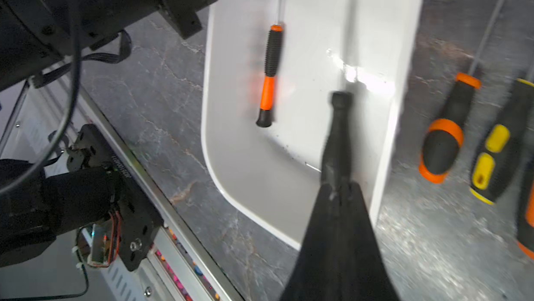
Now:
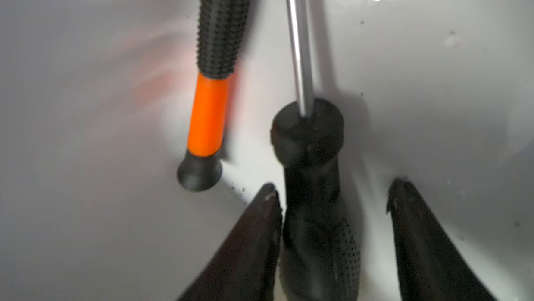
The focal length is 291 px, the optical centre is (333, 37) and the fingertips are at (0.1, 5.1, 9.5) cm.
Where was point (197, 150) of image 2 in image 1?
[264, 106]
